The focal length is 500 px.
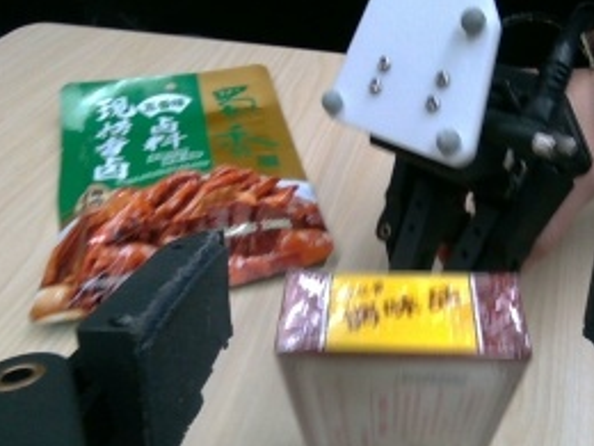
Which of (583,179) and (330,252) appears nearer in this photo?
(583,179)

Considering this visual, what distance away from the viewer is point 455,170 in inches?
6.99

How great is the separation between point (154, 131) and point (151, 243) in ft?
0.379

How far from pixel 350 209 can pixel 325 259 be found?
0.044 metres

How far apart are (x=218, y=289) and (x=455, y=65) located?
3.65 inches

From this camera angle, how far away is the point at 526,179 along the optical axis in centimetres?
16.9

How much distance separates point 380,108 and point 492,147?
0.142 feet

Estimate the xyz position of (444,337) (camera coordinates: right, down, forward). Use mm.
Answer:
(36, 28, 118)

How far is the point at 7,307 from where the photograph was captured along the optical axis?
295 millimetres

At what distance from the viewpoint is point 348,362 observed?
12.4cm

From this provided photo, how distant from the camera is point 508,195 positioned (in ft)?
0.571

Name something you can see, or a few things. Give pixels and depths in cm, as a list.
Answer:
- small box (400, 394): 13.4 cm

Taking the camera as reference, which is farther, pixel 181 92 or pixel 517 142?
pixel 181 92

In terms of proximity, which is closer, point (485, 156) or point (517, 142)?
point (517, 142)

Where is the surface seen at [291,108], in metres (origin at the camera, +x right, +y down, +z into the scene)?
(-0.003, -0.092, 0.404)

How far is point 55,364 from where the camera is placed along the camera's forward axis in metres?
0.068

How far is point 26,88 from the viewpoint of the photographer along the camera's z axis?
0.469m

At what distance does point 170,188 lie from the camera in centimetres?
33.7
